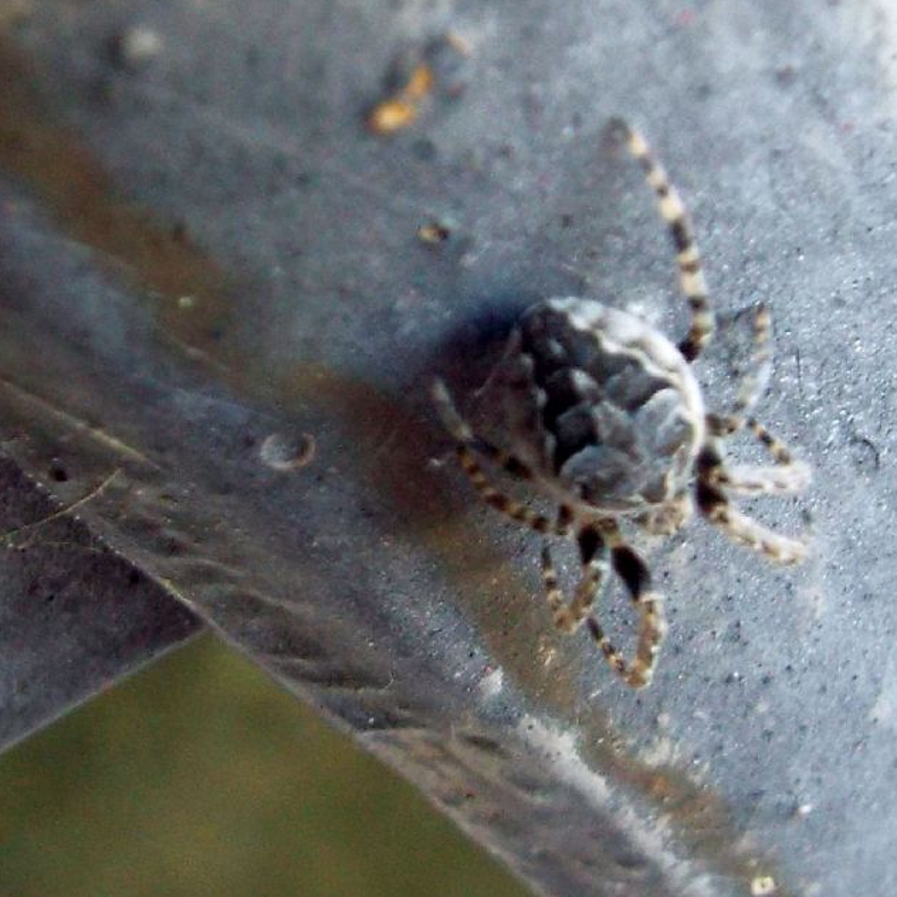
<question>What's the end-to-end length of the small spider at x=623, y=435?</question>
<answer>approximately 1.9 centimetres</answer>
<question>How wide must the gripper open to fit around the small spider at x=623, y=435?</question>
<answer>approximately 1.1 centimetres</answer>
